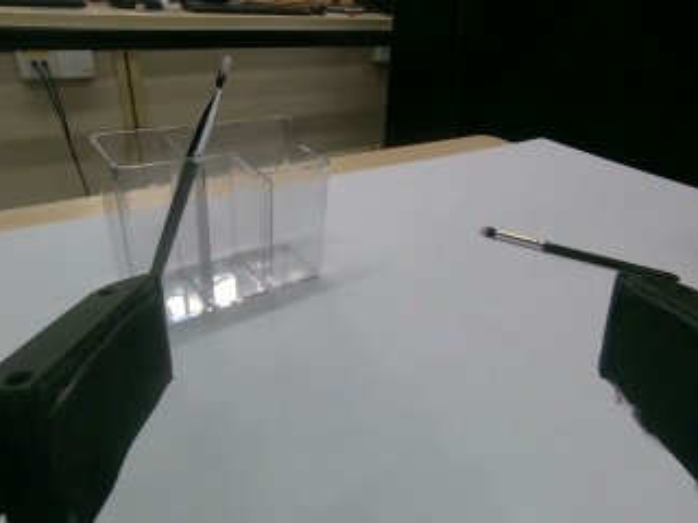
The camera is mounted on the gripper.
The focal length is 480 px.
- Out of pixel [398, 443] and pixel [55, 210], which one is the farther away?
- Pixel [55, 210].
- Range to pixel [456, 190]? Round it. Don't use digits.
- Fifty-one centimetres.
- From where this photo was taken, how far away is pixel [282, 458]? Round it. Don't use digits.
- Twenty-one centimetres.
- Say the depth of pixel [432, 223]. Round it. Don't use digits.
- Forty-three centimetres.
- What's the distance to pixel [389, 238] from the camera position? Round it. Don't use digits.
- Forty centimetres.
- Pixel [432, 223] and pixel [456, 190]: distance? Round it. Don't use digits.
- Nine centimetres.
- What's the z-distance of pixel [225, 46] from the camera? Round it. Don't use digits.
- One hundred ten centimetres.
- Estimate the true distance between pixel [225, 46] and pixel [389, 238]. Round it. Don't use digits.
- Ninety-one centimetres.
